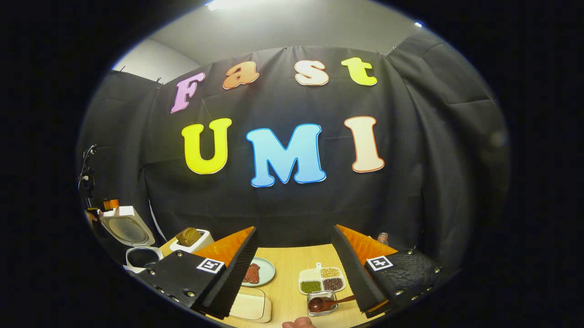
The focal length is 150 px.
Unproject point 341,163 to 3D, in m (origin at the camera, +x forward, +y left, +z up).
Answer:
(0.655, -0.227, 0.018)

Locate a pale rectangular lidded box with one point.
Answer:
[248,307]

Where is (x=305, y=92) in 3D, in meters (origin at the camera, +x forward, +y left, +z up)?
(0.666, -0.063, 0.437)

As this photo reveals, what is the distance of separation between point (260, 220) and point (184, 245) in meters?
0.399

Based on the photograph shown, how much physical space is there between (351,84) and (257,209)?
0.911m

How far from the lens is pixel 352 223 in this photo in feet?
2.154

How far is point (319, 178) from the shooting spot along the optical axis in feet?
2.152

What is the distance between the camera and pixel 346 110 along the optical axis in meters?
0.657

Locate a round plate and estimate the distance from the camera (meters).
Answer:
[263,272], 0.430 meters

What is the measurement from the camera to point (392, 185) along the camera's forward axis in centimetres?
64.0

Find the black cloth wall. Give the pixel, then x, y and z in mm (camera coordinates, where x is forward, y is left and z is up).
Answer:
(292, 205), at (660, 0, -203)

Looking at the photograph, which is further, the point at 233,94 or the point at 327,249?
the point at 233,94

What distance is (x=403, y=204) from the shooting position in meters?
0.590

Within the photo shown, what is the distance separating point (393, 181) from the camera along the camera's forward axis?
2.087ft

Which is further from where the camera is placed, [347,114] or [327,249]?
[347,114]

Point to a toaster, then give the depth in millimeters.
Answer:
(201, 240), 433 millimeters

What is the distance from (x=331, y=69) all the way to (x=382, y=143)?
0.568 meters

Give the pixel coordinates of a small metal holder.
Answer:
(312, 295)

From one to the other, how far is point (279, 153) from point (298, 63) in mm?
653

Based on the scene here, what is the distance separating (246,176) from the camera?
66.5cm

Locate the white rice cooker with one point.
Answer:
(136, 255)

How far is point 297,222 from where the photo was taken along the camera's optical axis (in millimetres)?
660
